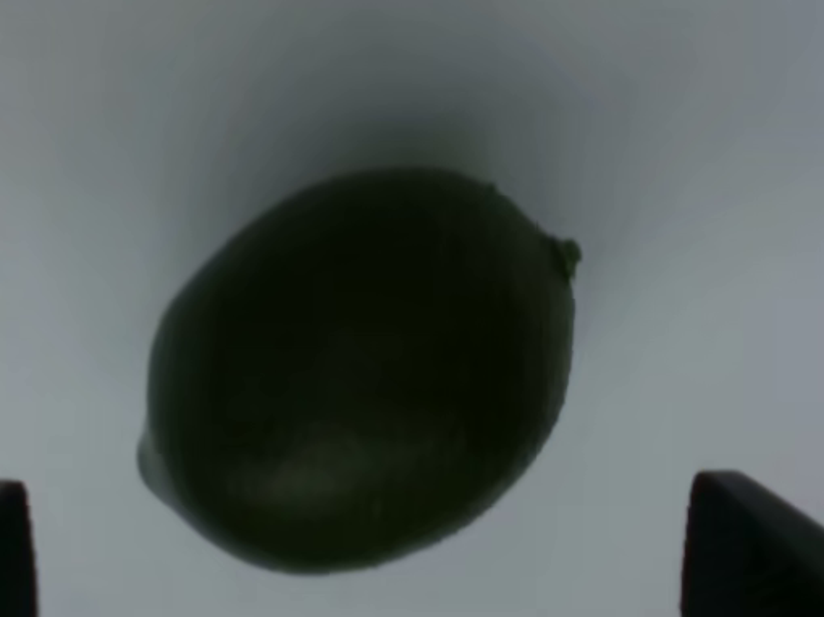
fingertip plane to the avocado at (361, 365)	0.026 m.
required vertical end effector shift to the avocado at (361, 365), wrist frame	Up by 0.009 m.
